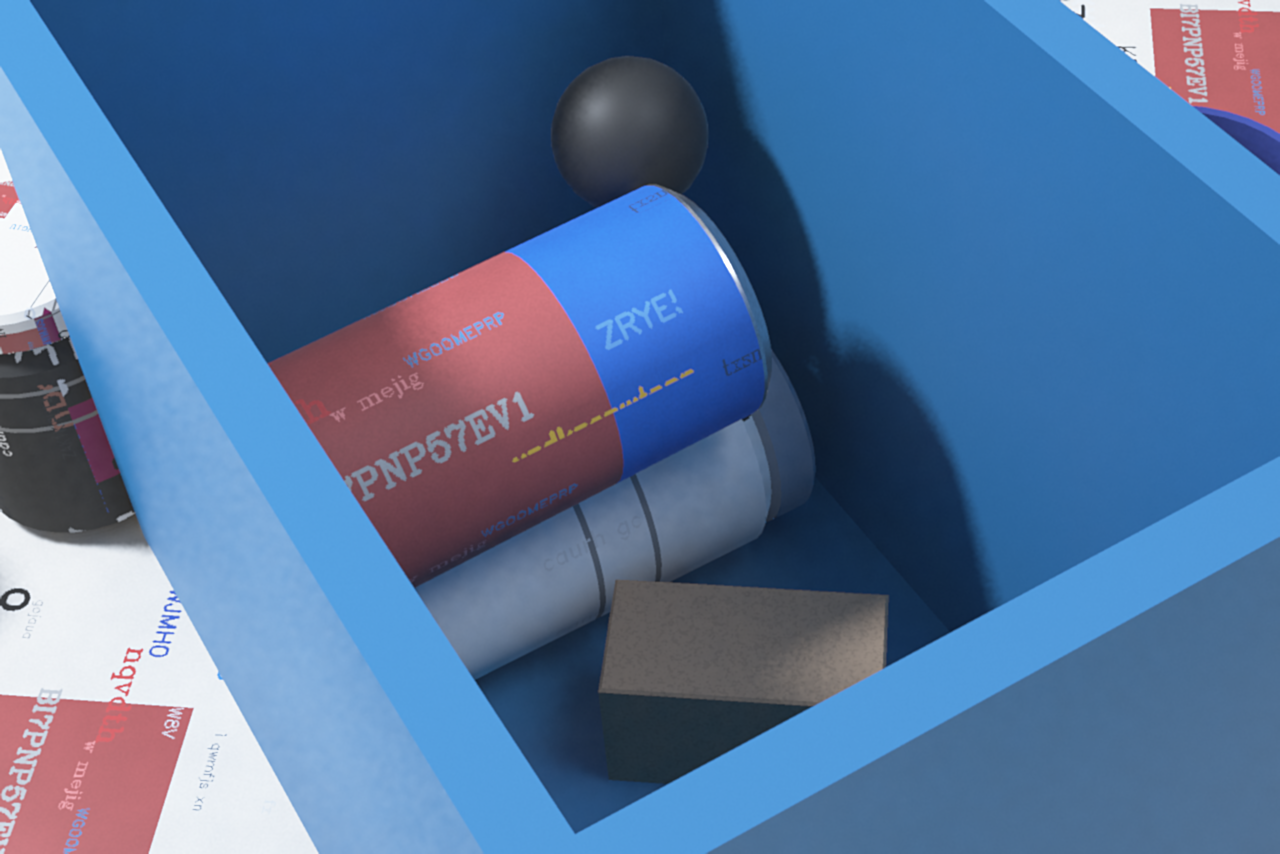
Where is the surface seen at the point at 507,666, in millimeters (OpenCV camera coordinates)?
(-38, 69, 593)

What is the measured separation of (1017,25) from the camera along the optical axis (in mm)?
431

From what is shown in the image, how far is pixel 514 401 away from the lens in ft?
1.60

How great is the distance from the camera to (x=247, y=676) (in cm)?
52.5

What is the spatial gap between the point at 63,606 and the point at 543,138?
0.20 metres

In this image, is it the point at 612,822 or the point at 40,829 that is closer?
the point at 612,822

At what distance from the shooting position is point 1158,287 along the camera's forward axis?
1.394 ft

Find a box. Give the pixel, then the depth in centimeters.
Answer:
(723, 667), 53.6 centimeters

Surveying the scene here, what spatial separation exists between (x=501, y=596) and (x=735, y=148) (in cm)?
14.5

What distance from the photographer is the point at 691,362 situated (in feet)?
1.66

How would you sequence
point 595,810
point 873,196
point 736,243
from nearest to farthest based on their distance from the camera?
1. point 873,196
2. point 595,810
3. point 736,243

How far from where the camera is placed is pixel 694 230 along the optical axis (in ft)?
1.67

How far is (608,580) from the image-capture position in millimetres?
564

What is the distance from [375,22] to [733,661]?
0.633 ft

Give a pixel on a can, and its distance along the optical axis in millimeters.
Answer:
(535,378), 491 millimeters

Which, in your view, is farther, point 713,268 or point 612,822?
point 713,268

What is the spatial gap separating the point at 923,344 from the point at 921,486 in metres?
0.05

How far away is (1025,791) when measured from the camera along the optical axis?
0.35 m

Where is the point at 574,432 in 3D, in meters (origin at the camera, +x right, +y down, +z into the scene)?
(-0.016, 0.001, 0.496)
